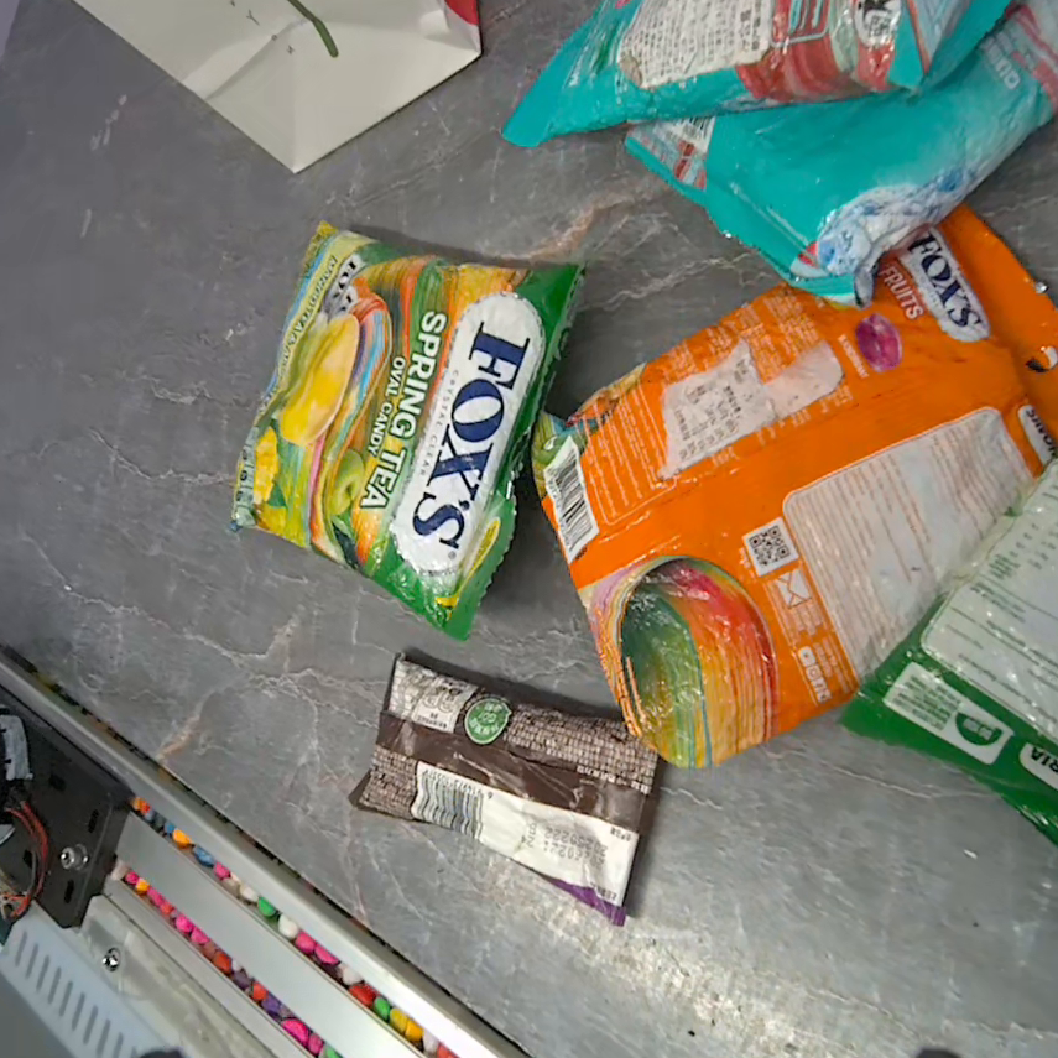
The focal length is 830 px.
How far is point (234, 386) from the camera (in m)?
0.407
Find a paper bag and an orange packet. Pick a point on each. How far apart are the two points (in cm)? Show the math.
Paper bag: pixel (303, 12), depth ≈ 32.8 cm
Orange packet: pixel (774, 486), depth ≈ 23.3 cm
Difference across the image ≈ 24.7 cm
Depth difference = 32.8 - 23.3 = 9.5 cm
Straight-line distance = sqrt(difference across the image^2 + depth difference^2) = sqrt(24.7^2 + 9.5^2) = 26.5 cm
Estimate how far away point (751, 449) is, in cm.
23.7
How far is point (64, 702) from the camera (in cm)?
44.2
